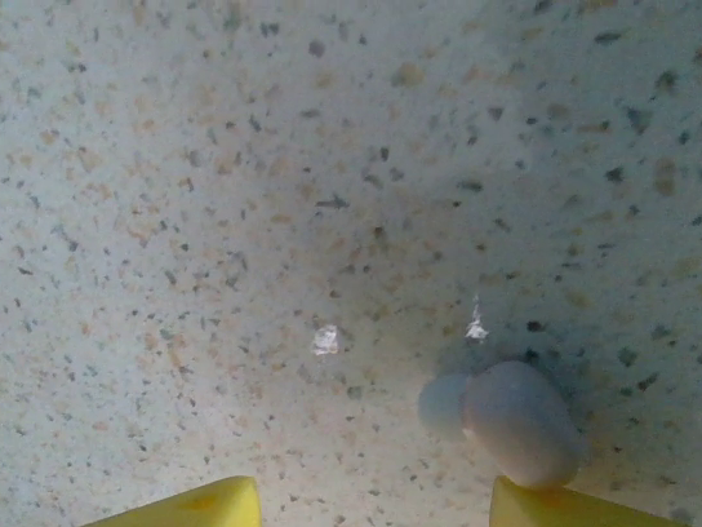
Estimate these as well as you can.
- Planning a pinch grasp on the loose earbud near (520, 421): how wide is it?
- 0.6 in
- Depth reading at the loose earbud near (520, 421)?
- 3.1 in
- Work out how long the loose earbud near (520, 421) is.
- 1.0 in
